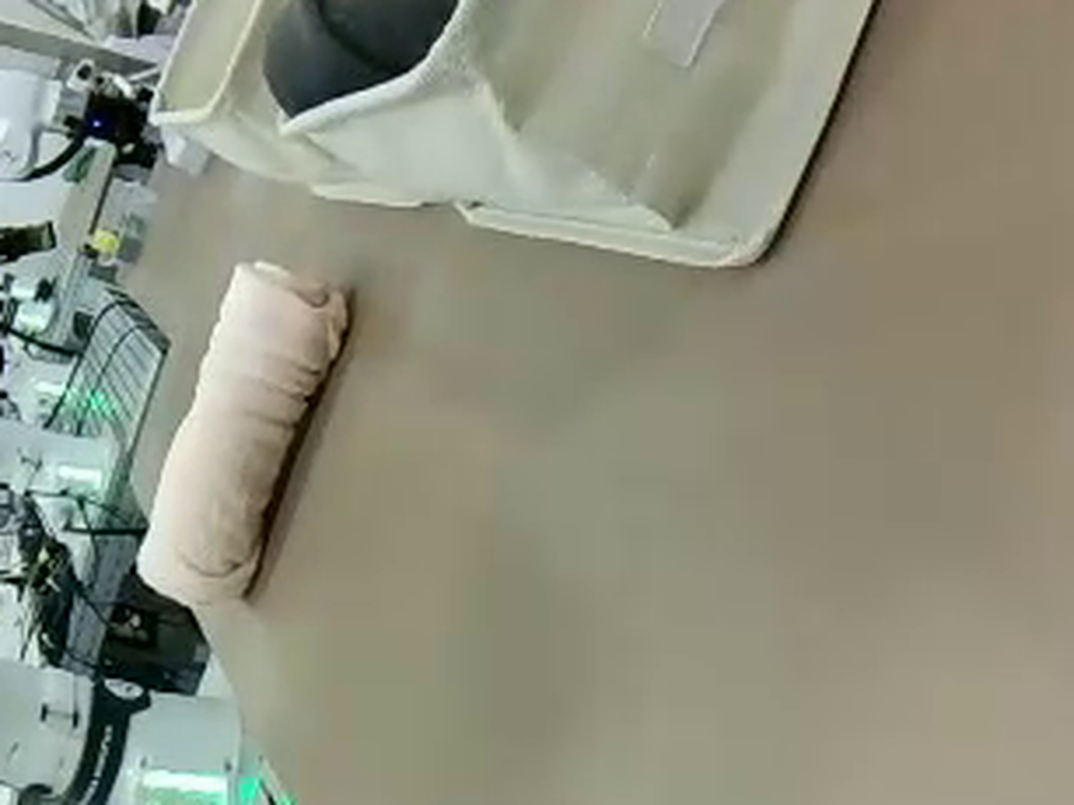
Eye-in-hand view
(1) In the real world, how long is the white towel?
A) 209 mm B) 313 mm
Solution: A) 209 mm
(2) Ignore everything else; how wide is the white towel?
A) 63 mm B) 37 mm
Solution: A) 63 mm
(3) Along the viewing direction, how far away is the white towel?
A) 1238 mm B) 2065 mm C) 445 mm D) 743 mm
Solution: D) 743 mm
